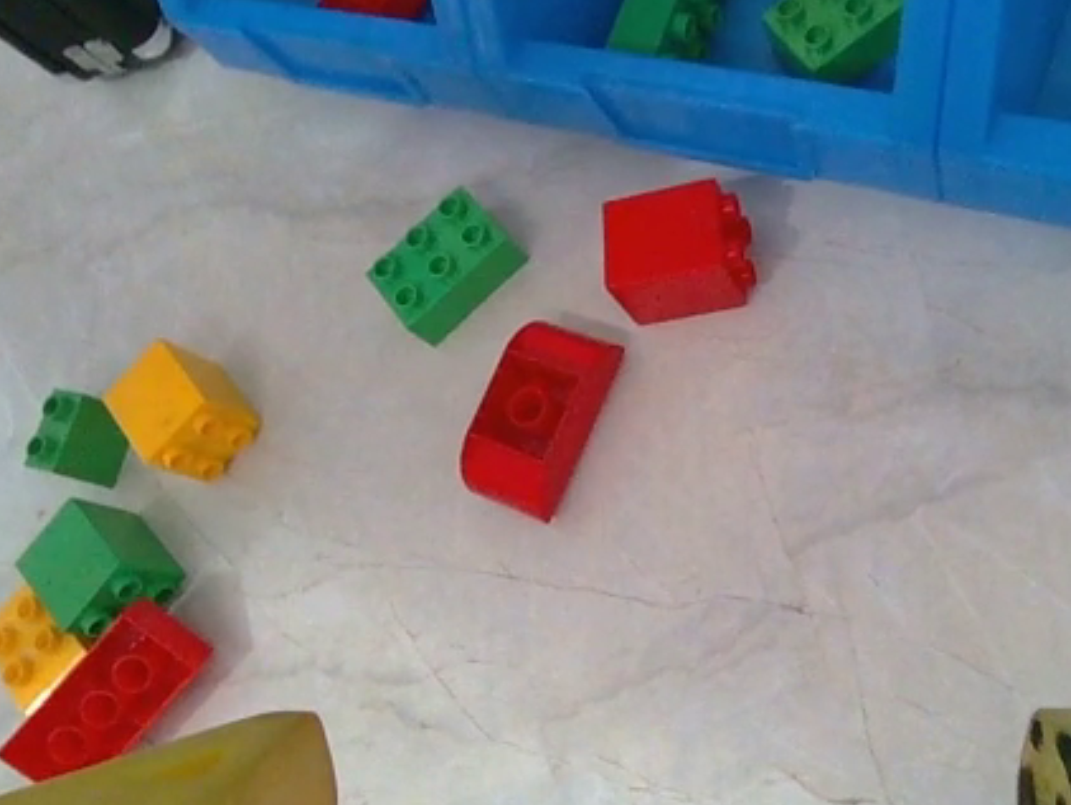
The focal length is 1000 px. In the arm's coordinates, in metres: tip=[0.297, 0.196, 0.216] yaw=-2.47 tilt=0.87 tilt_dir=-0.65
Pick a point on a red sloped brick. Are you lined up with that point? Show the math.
Red sloped brick: at (536, 417)
Going straight down, the gripper lands at: (884, 774)
Offset right in the picture ≈ -0.096 m
Offset up in the picture ≈ 0.107 m
Picture right, in the arm's axes = (cos(yaw), sin(yaw)) = (cos(-2.47), sin(-2.47)) = (-0.783, -0.622)
Picture up, in the arm's axes = (-sin(yaw), cos(yaw)) = (0.622, -0.783)
Move = offset right × picture right + offset up × picture up = -0.096 × (-0.783, -0.622) + 0.107 × (0.622, -0.783) = (0.142, -0.024) m
Goal = tip + move = (0.297, 0.196) + (0.142, -0.024) = (0.439, 0.172) m
Length of the move = √(0.142² + (-0.024)²) = 0.144 m
Lined up (within 0.02 m)? 0.144 ≥ 0.02, so no
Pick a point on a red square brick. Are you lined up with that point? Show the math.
Red square brick: at (678, 250)
Going straight down, the gripper lands at: (884, 774)
Offset right in the picture ≈ -0.045 m
Offset up in the picture ≈ 0.152 m
Picture right, in the arm's axes = (cos(yaw), sin(yaw)) = (cos(-2.47), sin(-2.47)) = (-0.783, -0.622)
Picture up, in the arm's axes = (-sin(yaw), cos(yaw)) = (0.622, -0.783)
Move = offset right × picture right + offset up × picture up = -0.045 × (-0.783, -0.622) + 0.152 × (0.622, -0.783) = (0.130, -0.091) m
Goal = tip + move = (0.297, 0.196) + (0.130, -0.091) = (0.427, 0.105) m
Length of the move = √(0.130² + (-0.091)²) = 0.159 m
Lined up (within 0.02 m)? 0.159 ≥ 0.02, so no
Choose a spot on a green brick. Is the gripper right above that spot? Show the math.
Green brick: at (447, 262)
Going straight down, the gripper lands at: (884, 774)
Offset right in the picture ≈ -0.131 m
Offset up in the picture ≈ 0.168 m
Picture right, in the arm's axes = (cos(yaw), sin(yaw)) = (cos(-2.47), sin(-2.47)) = (-0.783, -0.622)
Picture up, in the arm's axes = (-sin(yaw), cos(yaw)) = (0.622, -0.783)
Move = offset right × picture right + offset up × picture up = -0.131 × (-0.783, -0.622) + 0.168 × (0.622, -0.783) = (0.207, -0.050) m
Goal = tip + move = (0.297, 0.196) + (0.207, -0.050) = (0.504, 0.146) m
Length of the move = √(0.207² + (-0.050)²) = 0.213 m
Lined up (within 0.02 m)? 0.213 ≥ 0.02, so no
